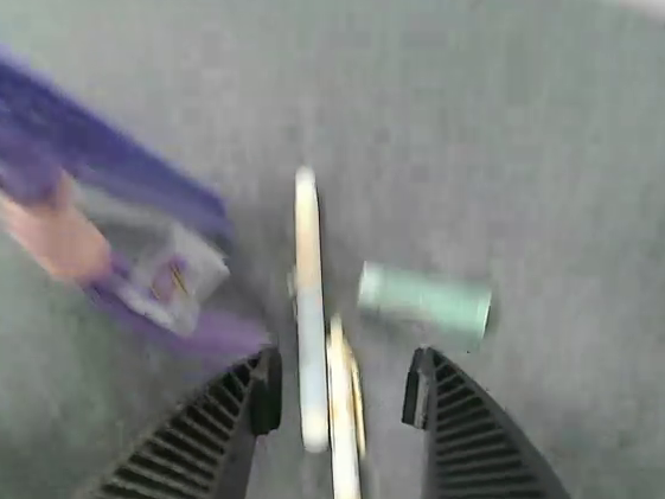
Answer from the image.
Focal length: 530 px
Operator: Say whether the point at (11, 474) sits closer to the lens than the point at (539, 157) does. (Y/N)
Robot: Y
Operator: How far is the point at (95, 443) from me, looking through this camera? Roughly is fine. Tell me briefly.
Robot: The point at (95, 443) is at a depth of 23cm.
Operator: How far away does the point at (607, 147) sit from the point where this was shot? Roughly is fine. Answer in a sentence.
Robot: The point at (607, 147) has a depth from the camera of 31cm.
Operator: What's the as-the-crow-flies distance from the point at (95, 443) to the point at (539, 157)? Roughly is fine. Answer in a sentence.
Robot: The 3D distance between the point at (95, 443) and the point at (539, 157) comes to 27cm.
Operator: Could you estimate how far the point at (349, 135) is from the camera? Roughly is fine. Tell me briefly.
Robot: The depth at the point at (349, 135) is 32cm.
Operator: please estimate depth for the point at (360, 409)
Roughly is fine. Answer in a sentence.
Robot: Relative to the camera, the point at (360, 409) sits at a depth of 23cm.
